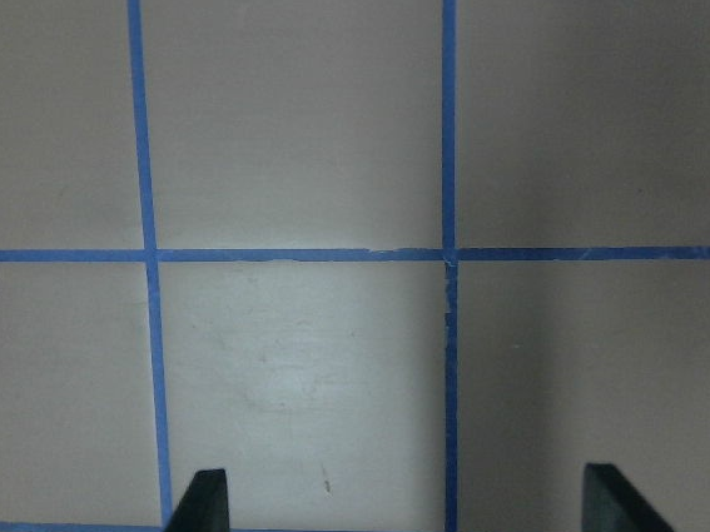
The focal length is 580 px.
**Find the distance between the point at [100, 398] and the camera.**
48.6 cm

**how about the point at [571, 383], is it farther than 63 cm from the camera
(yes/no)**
no

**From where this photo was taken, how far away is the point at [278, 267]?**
46.3 cm

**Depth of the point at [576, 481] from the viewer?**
47.1 cm

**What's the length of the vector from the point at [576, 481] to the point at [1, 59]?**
56.9 cm

